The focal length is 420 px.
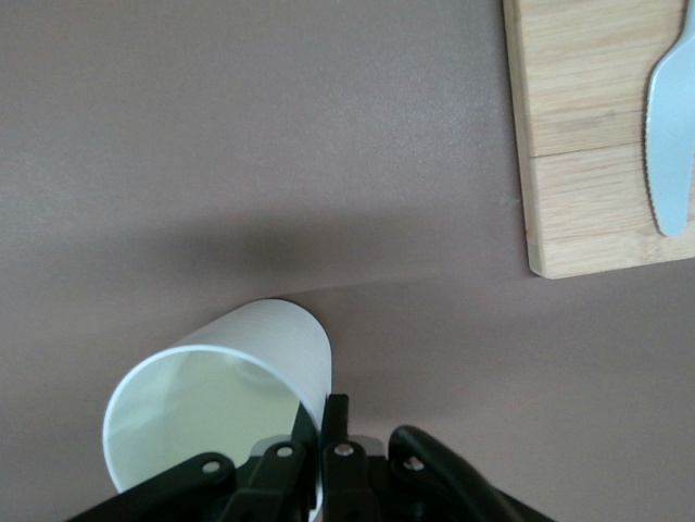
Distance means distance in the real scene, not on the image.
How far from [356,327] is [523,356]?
0.09m

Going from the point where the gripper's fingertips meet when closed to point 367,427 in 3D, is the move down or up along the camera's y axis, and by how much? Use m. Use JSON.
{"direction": "down", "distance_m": 0.026}

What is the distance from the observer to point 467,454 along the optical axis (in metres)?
0.22

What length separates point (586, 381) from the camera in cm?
21.3

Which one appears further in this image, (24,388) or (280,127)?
(24,388)

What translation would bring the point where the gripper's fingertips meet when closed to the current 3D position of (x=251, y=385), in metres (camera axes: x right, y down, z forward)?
(-0.040, 0.003, 0.051)

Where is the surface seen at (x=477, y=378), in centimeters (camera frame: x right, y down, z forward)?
(6.5, 5.9, 21.4)

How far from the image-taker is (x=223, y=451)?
17.6 cm

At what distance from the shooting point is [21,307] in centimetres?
20.8

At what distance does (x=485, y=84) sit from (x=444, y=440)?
0.18 meters

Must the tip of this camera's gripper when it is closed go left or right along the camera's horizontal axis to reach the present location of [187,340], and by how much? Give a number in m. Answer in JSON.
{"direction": "left", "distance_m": 0.042}

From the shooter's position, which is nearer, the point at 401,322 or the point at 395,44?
the point at 395,44

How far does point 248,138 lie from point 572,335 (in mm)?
185

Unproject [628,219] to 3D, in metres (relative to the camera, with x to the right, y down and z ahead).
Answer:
(0.123, -0.019, 0.184)

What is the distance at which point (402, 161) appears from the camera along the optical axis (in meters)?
0.20

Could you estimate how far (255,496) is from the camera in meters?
0.09

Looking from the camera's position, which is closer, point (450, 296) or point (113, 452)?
point (113, 452)

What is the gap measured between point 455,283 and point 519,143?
0.07 meters

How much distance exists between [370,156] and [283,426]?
134 mm

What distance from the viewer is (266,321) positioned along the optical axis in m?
0.17

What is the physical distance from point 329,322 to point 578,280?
0.406 feet

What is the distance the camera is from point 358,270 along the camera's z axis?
0.20 m

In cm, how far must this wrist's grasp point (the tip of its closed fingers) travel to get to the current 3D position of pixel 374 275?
7.1

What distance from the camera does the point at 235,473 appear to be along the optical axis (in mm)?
113

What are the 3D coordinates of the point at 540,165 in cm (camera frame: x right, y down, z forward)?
(8.2, -4.2, 18.1)

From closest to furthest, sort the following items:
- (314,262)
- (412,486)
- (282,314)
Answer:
(412,486) < (282,314) < (314,262)

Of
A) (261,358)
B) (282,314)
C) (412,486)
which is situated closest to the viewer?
(412,486)
